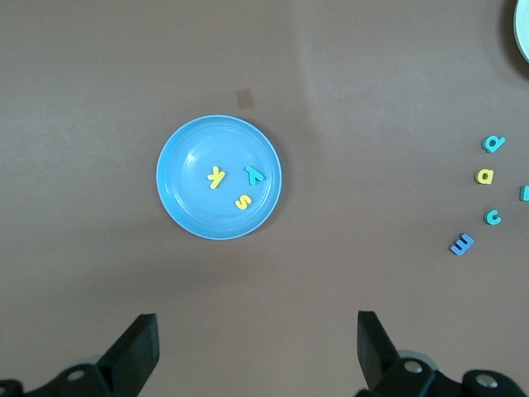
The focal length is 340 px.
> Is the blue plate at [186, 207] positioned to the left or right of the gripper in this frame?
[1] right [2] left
[2] left
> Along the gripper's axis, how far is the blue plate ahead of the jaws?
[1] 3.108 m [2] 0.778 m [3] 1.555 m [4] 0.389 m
[4] 0.389 m
